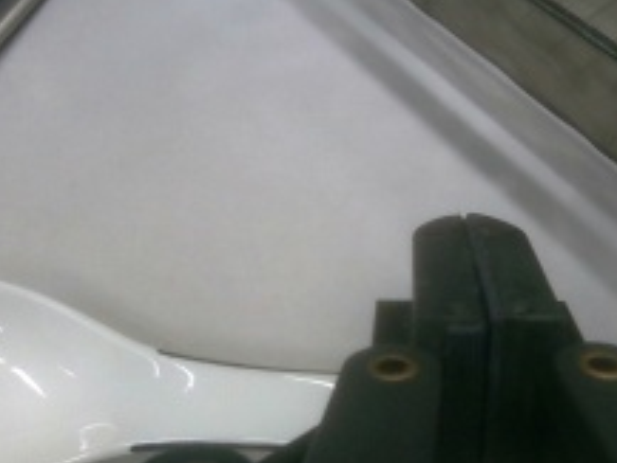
- How far off is point [169, 12] from whoever took this picture in centimeters?
- 19.2 centimeters
- Depth-wise, which is further back, point [166, 274] or point [447, 282]?
- Point [166, 274]
- what is distance of point [24, 254] to the camera
(in centimeters)
- 16.0 centimeters
- Say the depth of point [1, 436]. (in centimeters)
- 12.9 centimeters
- Would you say point [243, 58] sits under 38 centimeters away from the camera?
- Yes
- distance from camera to point [558, 231] in centimeters?
- 13.0 centimeters
